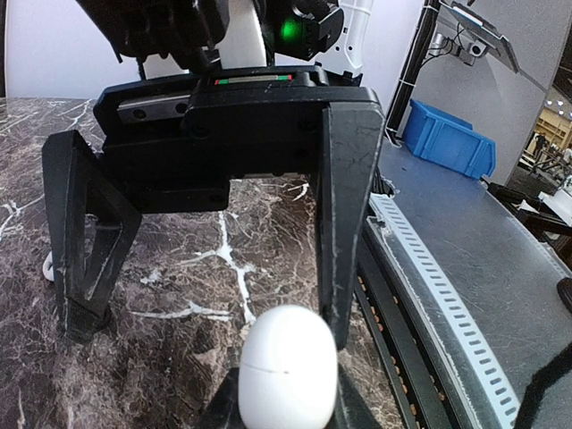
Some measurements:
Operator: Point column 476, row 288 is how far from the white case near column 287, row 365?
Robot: approx. 331 mm
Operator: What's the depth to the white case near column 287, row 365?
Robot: approx. 62 mm
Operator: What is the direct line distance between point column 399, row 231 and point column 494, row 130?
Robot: approx. 1021 mm
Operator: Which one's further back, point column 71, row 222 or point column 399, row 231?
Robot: point column 399, row 231
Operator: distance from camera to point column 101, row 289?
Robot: approx. 110 mm
